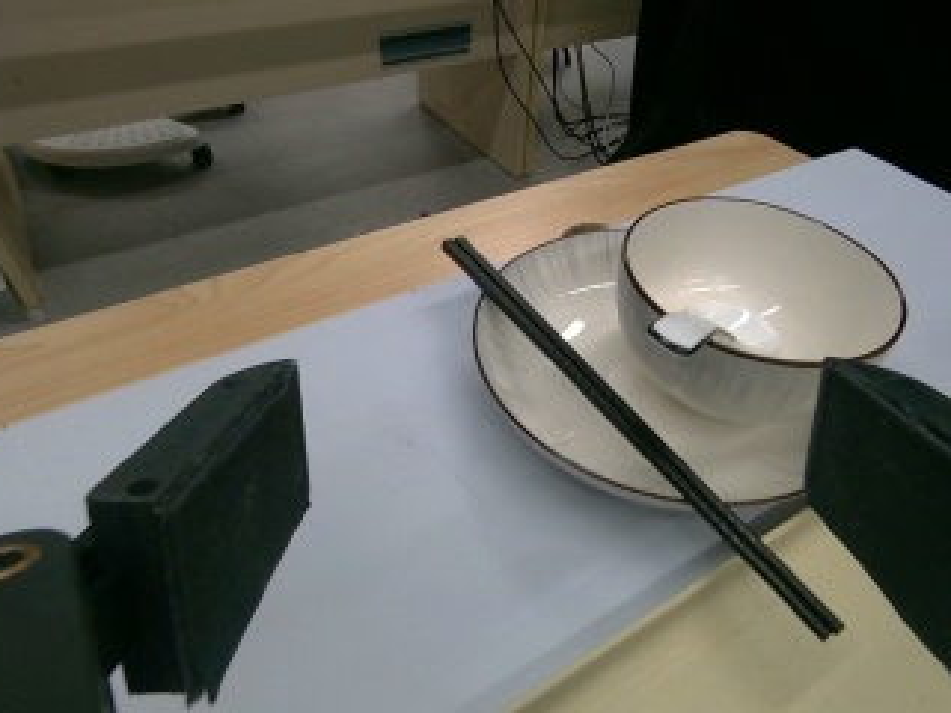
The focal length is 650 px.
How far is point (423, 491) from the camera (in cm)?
26.5
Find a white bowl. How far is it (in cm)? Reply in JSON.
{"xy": [756, 292], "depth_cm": 30.8}
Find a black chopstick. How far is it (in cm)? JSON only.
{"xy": [702, 497], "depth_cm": 22.0}
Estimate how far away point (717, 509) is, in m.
0.216
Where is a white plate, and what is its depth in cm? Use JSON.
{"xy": [747, 456], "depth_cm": 27.6}
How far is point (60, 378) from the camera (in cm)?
32.9
